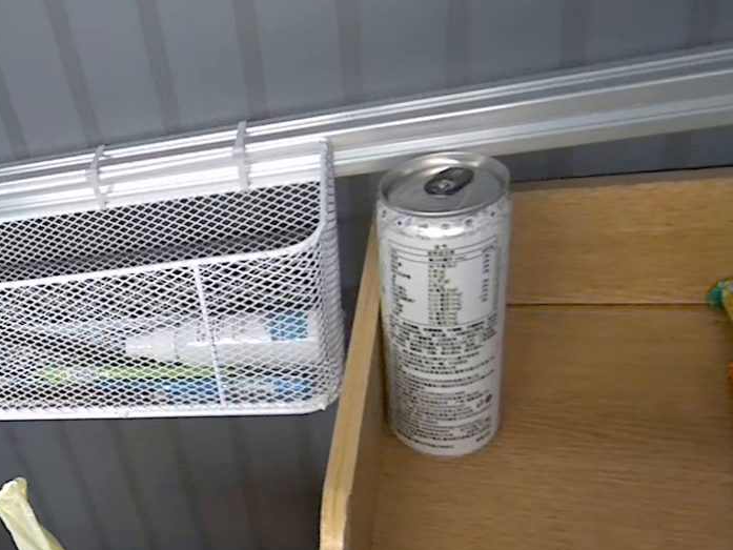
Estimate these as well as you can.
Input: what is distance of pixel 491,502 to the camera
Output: Somewhere near 0.403 m.
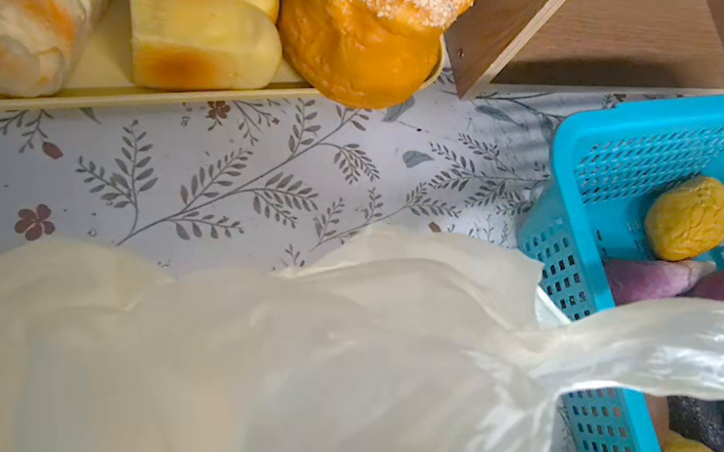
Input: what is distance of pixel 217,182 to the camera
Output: Somewhere near 0.357 m.
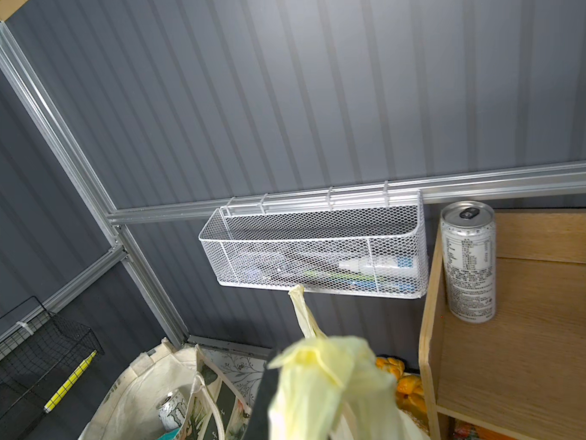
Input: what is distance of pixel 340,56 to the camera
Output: Somewhere near 0.409 m.
